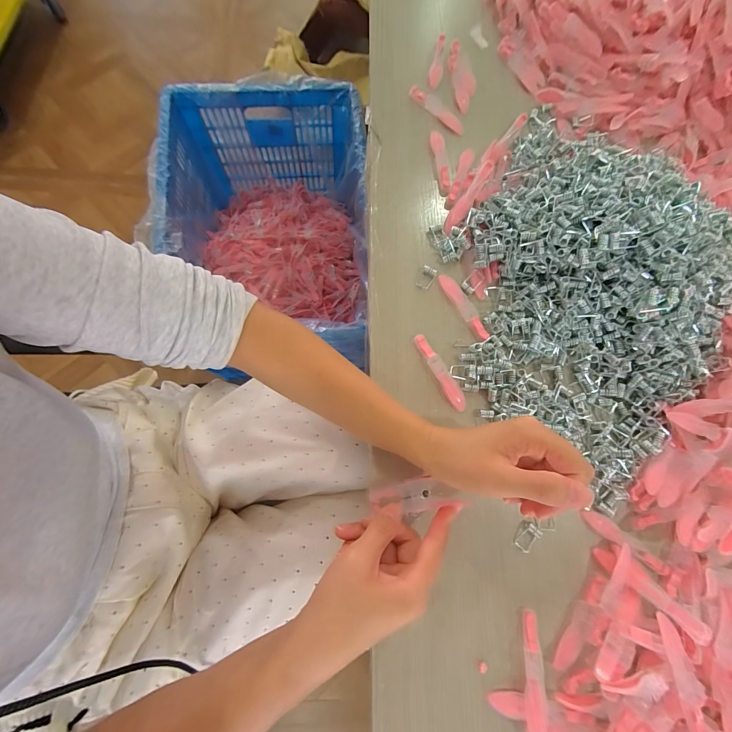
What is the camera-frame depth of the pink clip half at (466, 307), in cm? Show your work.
Edges: (440, 274), (487, 339)
Physical size parallel to the image plane ~ 7.9 cm
Size in pixels = sqrt((487 - 440)**2 + (339 - 274)**2) = 80 px
Focal length ~ 320 px
Depth = focal length * physical size / size in pixels = 320 * 7.9 / 80 = 31.6 cm
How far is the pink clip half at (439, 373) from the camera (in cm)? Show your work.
Edges: (419, 334), (463, 411)
Physical size parallel to the image plane ~ 8.3 cm
Size in pixels = sqrt((463 - 419)**2 + (411 - 334)**2) = 89 px
Depth = focal length * physical size / size in pixels = 320 * 8.3 / 89 = 29.8 cm
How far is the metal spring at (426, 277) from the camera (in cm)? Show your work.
Edges: (431, 266), (422, 289)
Physical size parallel to the image plane ~ 2.5 cm
Size in pixels = sqrt((431 - 422)**2 + (289 - 266)**2) = 25 px
Depth = focal length * physical size / size in pixels = 320 * 2.5 / 25 = 32.0 cm
